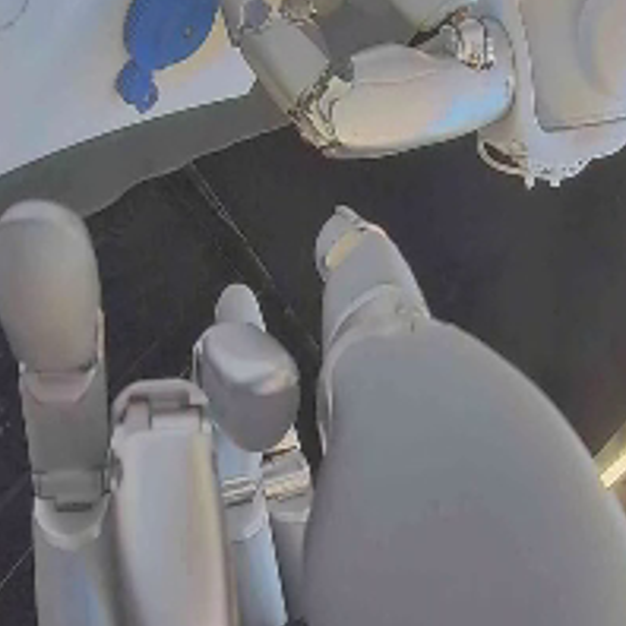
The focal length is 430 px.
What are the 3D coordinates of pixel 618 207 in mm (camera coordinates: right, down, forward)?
(664, -206, 782)

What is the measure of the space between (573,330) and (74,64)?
1.04 meters

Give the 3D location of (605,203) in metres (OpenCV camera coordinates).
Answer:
(0.634, -0.209, 0.790)

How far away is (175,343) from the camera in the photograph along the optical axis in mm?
828

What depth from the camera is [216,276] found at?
3.061 ft

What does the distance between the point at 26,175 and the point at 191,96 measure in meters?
0.14

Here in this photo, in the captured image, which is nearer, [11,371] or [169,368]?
[11,371]

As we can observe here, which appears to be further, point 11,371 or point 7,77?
point 11,371

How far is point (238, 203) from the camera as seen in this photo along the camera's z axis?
97.5 centimetres

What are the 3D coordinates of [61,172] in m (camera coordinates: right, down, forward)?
(-0.166, -0.077, 0.254)

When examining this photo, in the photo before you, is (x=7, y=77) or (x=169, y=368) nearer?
(x=7, y=77)

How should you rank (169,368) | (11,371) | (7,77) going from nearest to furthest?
(7,77), (11,371), (169,368)

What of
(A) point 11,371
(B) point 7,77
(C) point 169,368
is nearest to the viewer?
(B) point 7,77

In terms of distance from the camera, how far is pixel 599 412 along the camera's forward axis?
963mm

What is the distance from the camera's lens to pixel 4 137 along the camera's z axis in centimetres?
18.9

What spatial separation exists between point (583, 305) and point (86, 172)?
99.6cm

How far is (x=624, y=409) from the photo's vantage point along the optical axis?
93.8 cm

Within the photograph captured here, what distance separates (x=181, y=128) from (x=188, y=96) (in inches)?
1.39

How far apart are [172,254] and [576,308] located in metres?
0.92

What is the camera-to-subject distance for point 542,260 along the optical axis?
87.3 centimetres

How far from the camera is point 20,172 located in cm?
21.8

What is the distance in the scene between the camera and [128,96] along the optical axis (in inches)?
9.19

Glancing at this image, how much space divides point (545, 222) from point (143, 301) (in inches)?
33.46
